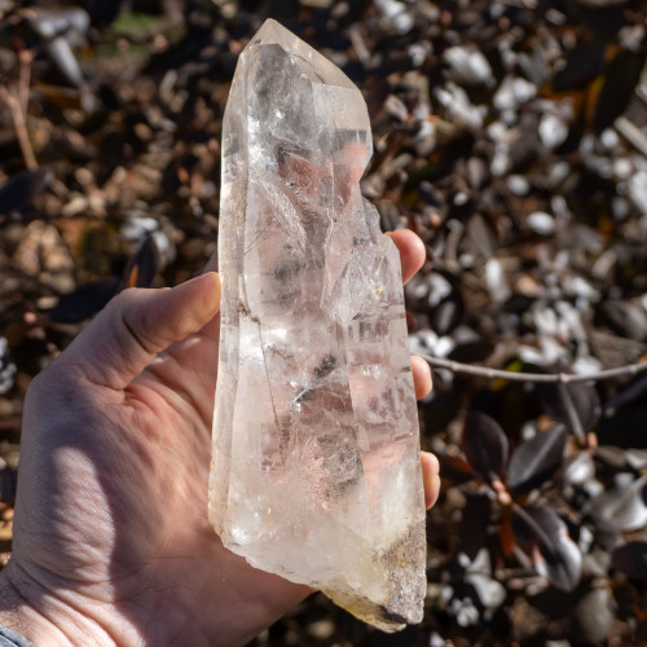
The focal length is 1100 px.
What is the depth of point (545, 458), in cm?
41.5
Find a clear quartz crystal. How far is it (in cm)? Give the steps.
Pixel: (313, 346)
Edges: (277, 25), (350, 610)
Size in the image = sqrt((350 - 277)^2 + (610 - 25)^2) = 590 px
True size ≈ 19.5 cm
Distance = focal length * true size / size in the image = 1100 * 19.5 / 590 = 36.4 cm
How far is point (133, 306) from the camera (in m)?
0.369
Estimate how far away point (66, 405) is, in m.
0.372
